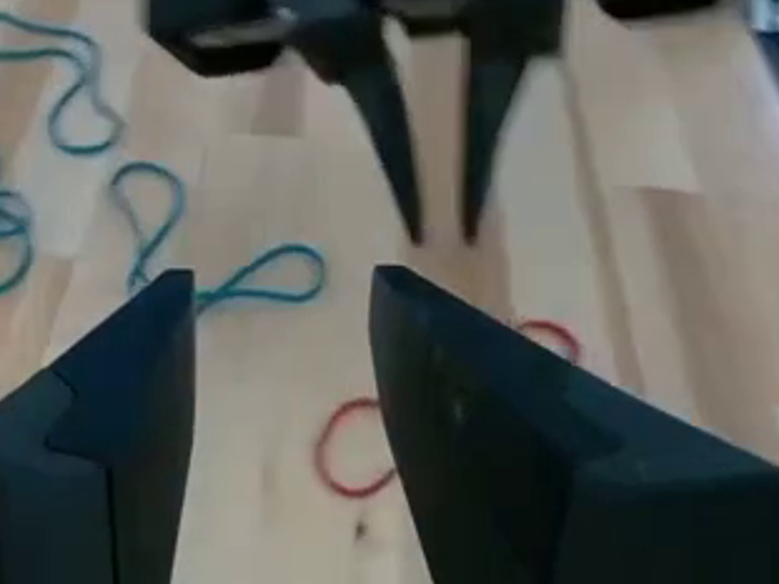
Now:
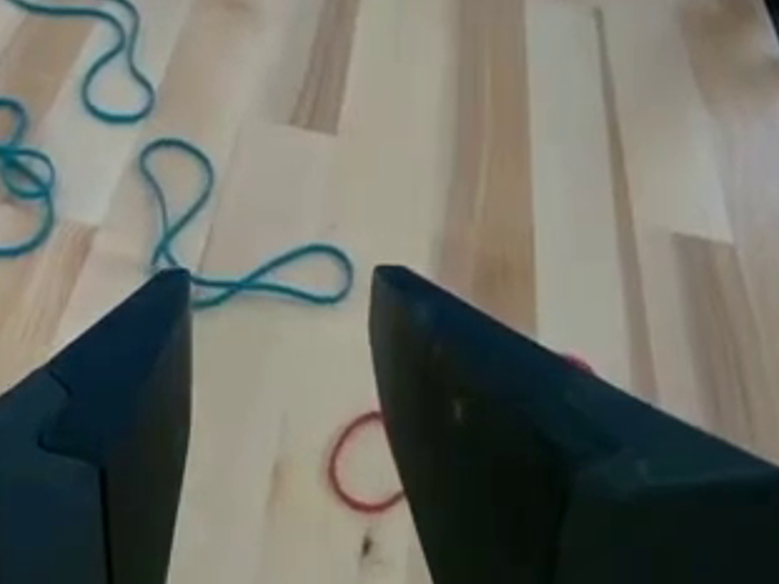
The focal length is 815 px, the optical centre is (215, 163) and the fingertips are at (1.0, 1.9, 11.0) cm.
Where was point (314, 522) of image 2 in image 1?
[305, 507]
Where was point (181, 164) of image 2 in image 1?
[151, 186]
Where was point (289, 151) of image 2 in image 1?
[254, 160]
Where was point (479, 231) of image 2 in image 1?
[447, 211]
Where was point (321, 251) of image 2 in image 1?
[292, 252]
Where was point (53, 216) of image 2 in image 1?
[31, 252]
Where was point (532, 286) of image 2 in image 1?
[504, 258]
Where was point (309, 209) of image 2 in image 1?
[278, 213]
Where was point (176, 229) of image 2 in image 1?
[150, 250]
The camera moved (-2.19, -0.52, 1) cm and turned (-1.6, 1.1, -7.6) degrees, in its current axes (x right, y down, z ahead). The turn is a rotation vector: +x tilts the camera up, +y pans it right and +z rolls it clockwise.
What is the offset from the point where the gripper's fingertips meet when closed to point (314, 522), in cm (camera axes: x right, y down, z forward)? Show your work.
In image 1: (305, 507)
Lens distortion: small
With the camera's turn undone = (305, 507) rotated by (1.6, -1.1, 7.6) degrees = (244, 488)
Shift in x = 244 − 314 = -70 px
Pixels from centre = 244 − 215 = 29 px
Depth = (focal length × move right − pixels from centre × move ahead) ÷ shift = (815 × (-2.19) − 29 × 1) ÷ (-70) = (-1784.85 − 29) ÷ (-70) = -1813.85 ÷ (-70) = 25.9 cm
Right of the camera = (x − centre x) × depth ÷ focal length = (314 − 215) × 25.9 ÷ 815 = 3.1 cm
Down from the camera = (y − centre y) × depth ÷ focal length = (522 − 163) × 25.9 ÷ 815 = 11.4 cm
Offset = (right, down, depth) − fingertips = (3.1, 11.4, 25.9) − (1.0, 1.9, 11.0) = (2.1, 9.5, 14.9) cm
Between the fingers? no
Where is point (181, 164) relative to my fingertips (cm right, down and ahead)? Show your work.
In image 1: (151, 186)
Lens distortion: small
With the camera's turn undone = (151, 186) rotated by (1.6, -1.1, 7.6) degrees = (134, 154)
Shift in x = 134 − 181 = -47 px
Pixels from centre = 134 − 215 = -81 px
Depth = (focal length × move right − pixels from centre × move ahead) ÷ shift = (815 × (-2.19) − (-81) × 1) ÷ (-47) = (-1784.85 − (-81)) ÷ (-47) = -1703.85 ÷ (-47) = 36.3 cm
Right of the camera = (x − centre x) × depth ÷ focal length = (181 − 215) × 36.3 ÷ 815 = -1.5 cm
Down from the camera = (y − centre y) × depth ÷ focal length = (164 − 163) × 36.3 ÷ 815 = 0.0 cm
Offset = (right, down, depth) − fingertips = (-1.5, 0.0, 36.3) − (1.0, 1.9, 11.0) = (-2.5, -1.9, 25.3) cm
Between the fingers? no
